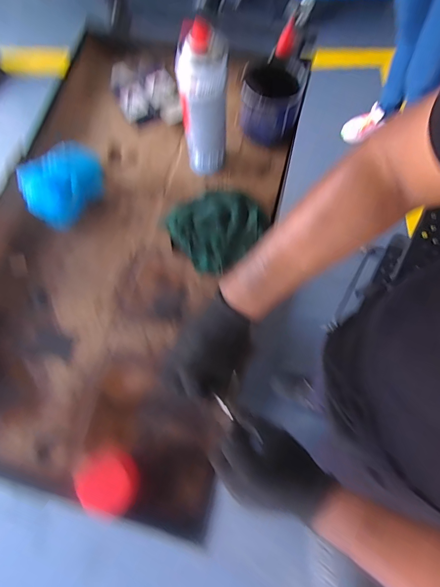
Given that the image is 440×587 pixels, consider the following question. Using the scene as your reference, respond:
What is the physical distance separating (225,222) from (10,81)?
198.1 centimetres

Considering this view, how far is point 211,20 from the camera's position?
6.396 ft

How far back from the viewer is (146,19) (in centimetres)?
191.0

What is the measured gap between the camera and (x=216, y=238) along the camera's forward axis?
22.20 inches

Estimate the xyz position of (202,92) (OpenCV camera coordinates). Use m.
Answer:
(-0.024, -0.266, 0.459)

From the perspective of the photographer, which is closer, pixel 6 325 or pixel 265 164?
pixel 6 325

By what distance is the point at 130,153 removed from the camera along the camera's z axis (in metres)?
0.639

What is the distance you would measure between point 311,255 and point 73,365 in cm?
38.3

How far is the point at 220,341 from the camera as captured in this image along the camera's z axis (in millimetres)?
414

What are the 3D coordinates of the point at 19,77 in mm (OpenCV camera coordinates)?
(-1072, -1158, 1860)

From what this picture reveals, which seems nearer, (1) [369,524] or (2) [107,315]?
(1) [369,524]

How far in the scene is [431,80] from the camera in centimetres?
109.6

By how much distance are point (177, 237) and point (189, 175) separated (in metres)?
0.126

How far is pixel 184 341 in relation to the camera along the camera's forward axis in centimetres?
43.1

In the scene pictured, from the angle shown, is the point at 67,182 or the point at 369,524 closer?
the point at 369,524

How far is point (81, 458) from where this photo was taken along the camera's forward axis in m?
0.465

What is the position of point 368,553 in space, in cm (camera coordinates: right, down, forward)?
(14.7, 25.7, 34.4)

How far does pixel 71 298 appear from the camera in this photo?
21.90 inches

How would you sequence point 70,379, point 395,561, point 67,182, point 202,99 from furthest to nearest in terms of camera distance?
1. point 67,182
2. point 70,379
3. point 202,99
4. point 395,561

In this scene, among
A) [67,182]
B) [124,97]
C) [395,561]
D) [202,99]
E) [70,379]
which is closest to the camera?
[395,561]

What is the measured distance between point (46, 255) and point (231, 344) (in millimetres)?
357

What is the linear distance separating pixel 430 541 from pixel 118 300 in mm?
481

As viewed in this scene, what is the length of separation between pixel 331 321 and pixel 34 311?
1030mm
